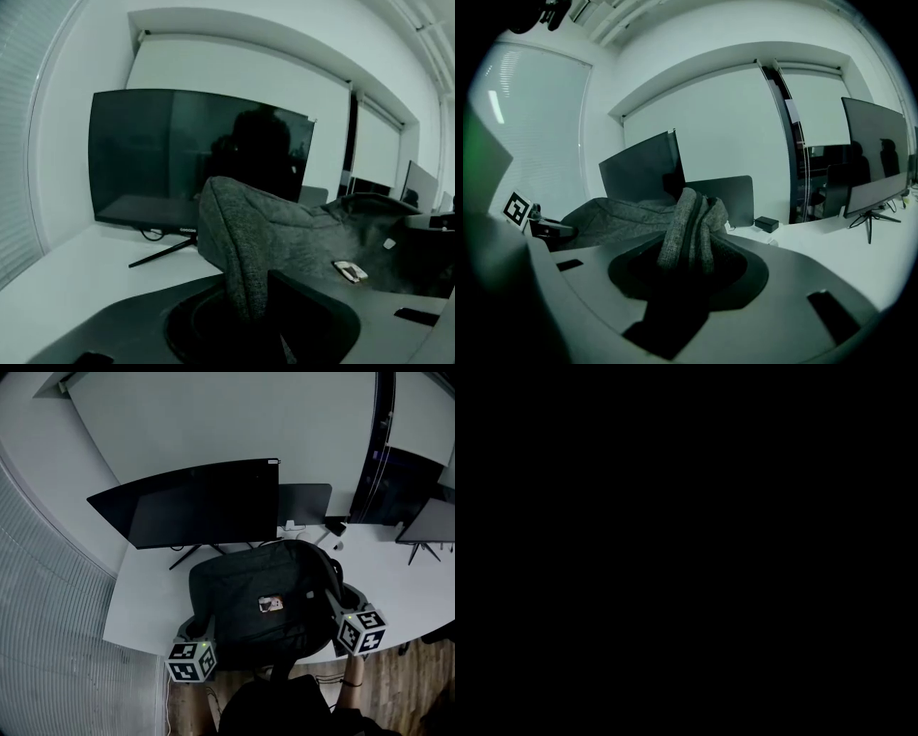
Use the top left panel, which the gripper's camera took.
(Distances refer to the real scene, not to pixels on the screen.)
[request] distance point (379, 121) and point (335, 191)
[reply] About 77.0 centimetres
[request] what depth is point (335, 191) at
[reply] About 74.0 centimetres
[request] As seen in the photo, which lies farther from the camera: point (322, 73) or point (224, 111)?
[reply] Point (322, 73)
